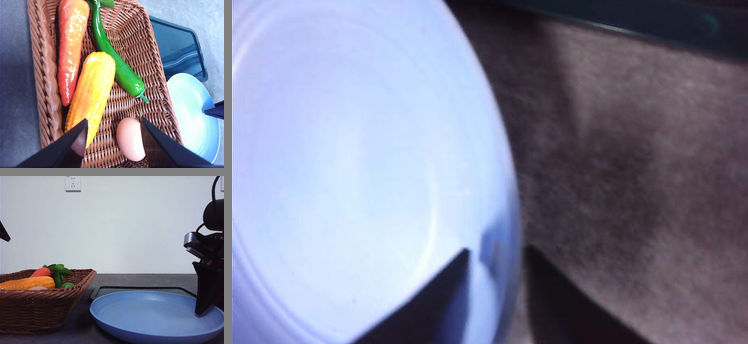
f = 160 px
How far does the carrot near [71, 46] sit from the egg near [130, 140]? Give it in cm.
Roughly 14.9 centimeters
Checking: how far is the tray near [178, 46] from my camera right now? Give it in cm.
Roughly 43.3 centimeters
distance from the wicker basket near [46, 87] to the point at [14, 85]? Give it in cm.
Roughly 7.3 centimeters
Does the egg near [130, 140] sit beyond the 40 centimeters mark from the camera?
No
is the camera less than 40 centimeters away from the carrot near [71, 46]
Yes
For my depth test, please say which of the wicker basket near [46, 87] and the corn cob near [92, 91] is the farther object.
The corn cob
